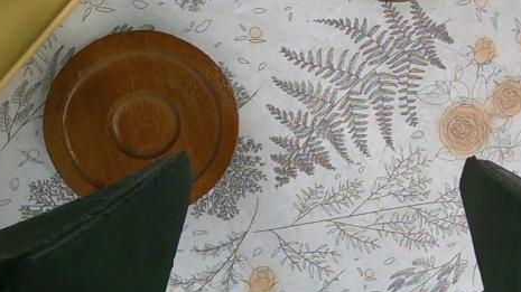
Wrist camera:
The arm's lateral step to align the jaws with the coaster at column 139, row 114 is 11.3 cm left.
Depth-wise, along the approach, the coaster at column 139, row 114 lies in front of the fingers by 10.0 cm.
